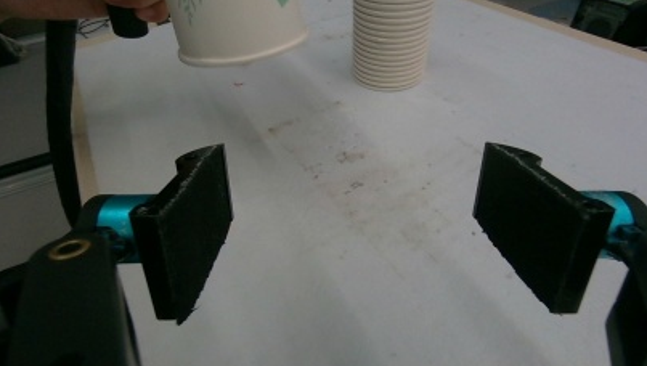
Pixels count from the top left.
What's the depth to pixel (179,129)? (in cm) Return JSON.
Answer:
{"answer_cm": 31.0}
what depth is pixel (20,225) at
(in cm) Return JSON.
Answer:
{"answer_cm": 104.8}
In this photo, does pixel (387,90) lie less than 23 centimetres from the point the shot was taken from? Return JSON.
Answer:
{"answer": false}
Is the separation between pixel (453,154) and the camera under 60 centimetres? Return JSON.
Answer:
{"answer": true}
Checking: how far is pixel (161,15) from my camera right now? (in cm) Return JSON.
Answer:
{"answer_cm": 24.7}
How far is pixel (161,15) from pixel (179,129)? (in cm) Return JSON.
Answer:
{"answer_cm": 9.6}
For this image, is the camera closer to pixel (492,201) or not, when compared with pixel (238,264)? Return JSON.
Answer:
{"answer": true}
